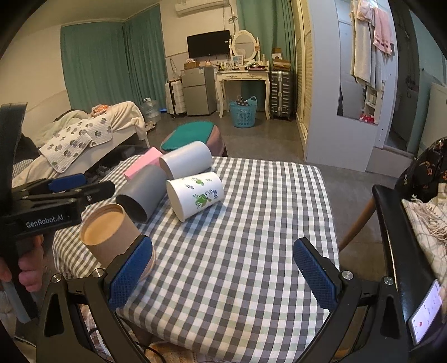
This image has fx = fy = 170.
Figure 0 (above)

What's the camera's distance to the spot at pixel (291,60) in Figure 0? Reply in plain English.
The picture puts the spot at pixel (291,60) in Figure 0 at a depth of 1.86m.
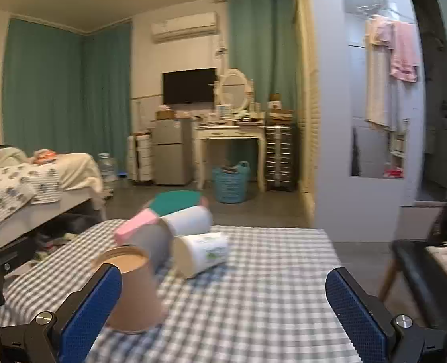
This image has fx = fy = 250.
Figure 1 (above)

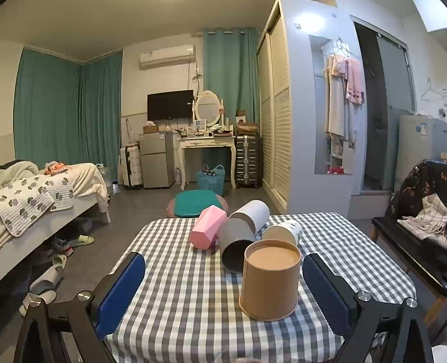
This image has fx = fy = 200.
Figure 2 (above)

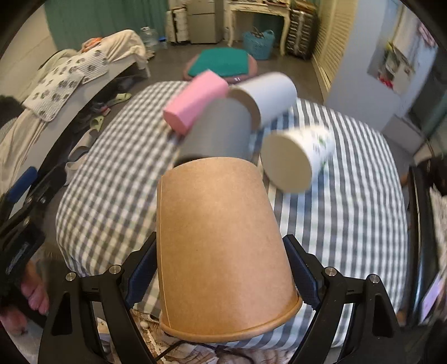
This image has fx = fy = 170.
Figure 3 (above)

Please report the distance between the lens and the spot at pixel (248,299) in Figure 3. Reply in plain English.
The range from the camera to the spot at pixel (248,299) in Figure 3 is 0.06m.
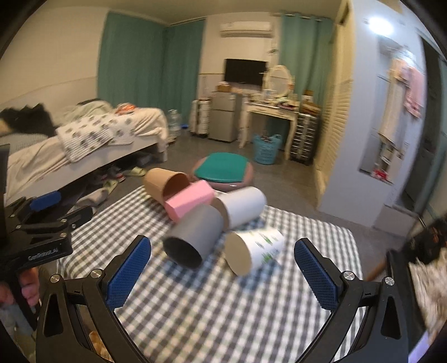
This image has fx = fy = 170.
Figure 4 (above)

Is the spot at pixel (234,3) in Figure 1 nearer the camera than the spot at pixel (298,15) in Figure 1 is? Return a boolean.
false
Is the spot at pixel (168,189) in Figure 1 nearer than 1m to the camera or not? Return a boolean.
false
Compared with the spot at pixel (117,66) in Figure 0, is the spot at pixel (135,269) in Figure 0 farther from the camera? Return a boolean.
false
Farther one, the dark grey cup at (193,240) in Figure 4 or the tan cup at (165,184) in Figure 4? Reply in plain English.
Between the dark grey cup at (193,240) in Figure 4 and the tan cup at (165,184) in Figure 4, the more distant from the lens is the tan cup.
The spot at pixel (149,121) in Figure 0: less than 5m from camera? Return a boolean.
true
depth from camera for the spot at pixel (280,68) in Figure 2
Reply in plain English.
The camera's distance to the spot at pixel (280,68) in Figure 2 comes out to 1.64m.
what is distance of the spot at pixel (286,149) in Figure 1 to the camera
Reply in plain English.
The picture puts the spot at pixel (286,149) in Figure 1 at a depth of 2.48m.
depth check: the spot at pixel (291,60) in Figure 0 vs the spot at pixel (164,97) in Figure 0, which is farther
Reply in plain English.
Comparing the spot at pixel (291,60) in Figure 0 with the spot at pixel (164,97) in Figure 0, the object at greater depth is the spot at pixel (164,97) in Figure 0.
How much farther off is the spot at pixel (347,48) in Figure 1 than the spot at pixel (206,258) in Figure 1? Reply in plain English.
The range offset of the spot at pixel (347,48) in Figure 1 beyond the spot at pixel (206,258) in Figure 1 is 0.78m.
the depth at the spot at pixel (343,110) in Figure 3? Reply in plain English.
The spot at pixel (343,110) in Figure 3 is at a depth of 1.02m.
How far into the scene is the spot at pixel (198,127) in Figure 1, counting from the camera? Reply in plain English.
The spot at pixel (198,127) in Figure 1 has a depth from the camera of 2.68m.
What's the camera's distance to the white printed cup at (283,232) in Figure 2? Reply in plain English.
The camera sees the white printed cup at (283,232) in Figure 2 at a depth of 0.34m.
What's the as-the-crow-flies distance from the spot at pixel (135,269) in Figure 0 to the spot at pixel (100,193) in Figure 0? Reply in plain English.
Straight-line distance, the spot at pixel (135,269) in Figure 0 to the spot at pixel (100,193) in Figure 0: 0.09m.
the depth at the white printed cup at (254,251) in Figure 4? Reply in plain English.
Seen from the camera, the white printed cup at (254,251) in Figure 4 lies at a depth of 0.22m.
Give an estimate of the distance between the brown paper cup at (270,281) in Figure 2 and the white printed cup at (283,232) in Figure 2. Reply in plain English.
The white printed cup at (283,232) in Figure 2 lies at a distance from the brown paper cup at (270,281) in Figure 2 of about 0.15m.
